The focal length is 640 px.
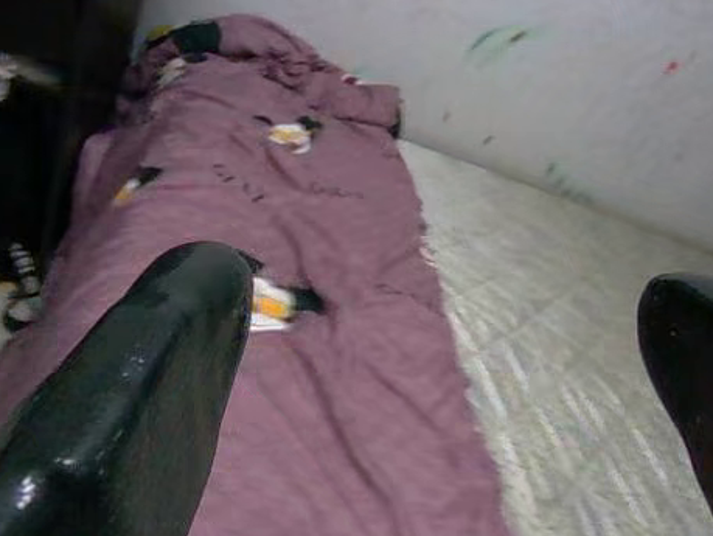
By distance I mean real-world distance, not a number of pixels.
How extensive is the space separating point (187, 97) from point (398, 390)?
0.67m

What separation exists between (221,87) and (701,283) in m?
1.11

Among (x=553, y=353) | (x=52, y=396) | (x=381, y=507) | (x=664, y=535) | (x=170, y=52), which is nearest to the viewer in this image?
(x=52, y=396)

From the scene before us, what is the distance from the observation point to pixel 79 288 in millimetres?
674

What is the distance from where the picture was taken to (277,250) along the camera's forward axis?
0.81 metres

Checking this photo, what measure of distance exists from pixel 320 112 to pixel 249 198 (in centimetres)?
39.7

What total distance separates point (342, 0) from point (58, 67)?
1.877 ft

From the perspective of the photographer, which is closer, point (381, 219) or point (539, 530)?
point (539, 530)

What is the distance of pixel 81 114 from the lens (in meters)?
1.08

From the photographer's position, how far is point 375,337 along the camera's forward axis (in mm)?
719

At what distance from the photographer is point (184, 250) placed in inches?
3.78

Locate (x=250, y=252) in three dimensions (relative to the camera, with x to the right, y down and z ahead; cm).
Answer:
(-12.8, -2.0, 78.9)

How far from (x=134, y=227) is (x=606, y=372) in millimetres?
676

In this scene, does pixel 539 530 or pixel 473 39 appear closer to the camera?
pixel 539 530

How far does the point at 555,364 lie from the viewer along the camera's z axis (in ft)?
2.87

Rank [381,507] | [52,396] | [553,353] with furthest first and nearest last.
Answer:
1. [553,353]
2. [381,507]
3. [52,396]

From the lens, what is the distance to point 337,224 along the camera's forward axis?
905 millimetres

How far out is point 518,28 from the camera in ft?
4.40

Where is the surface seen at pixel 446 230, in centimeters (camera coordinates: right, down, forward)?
(16.0, -6.7, 110.3)

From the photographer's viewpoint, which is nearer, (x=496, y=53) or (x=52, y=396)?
(x=52, y=396)

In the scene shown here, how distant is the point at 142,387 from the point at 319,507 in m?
0.49

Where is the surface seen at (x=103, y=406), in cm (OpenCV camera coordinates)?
(-2.4, 1.3, 6.3)

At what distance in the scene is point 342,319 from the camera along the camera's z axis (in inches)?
28.63
